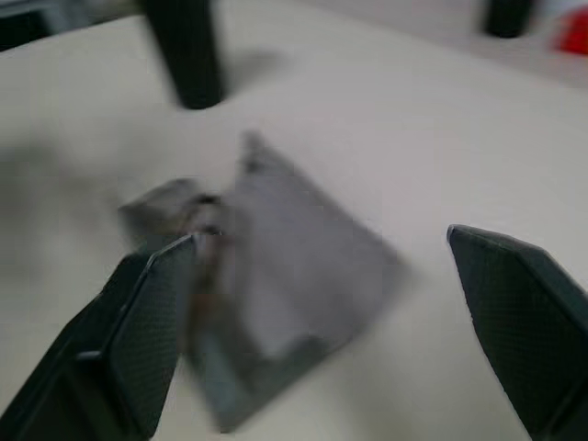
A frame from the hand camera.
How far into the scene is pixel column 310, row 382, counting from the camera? 17.1 cm
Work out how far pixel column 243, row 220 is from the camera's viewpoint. 24.7 cm
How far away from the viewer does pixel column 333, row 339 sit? 18.4 cm
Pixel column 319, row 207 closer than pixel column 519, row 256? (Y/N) N
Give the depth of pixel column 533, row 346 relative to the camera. 6.7 cm
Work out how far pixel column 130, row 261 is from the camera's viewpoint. 7.3 cm
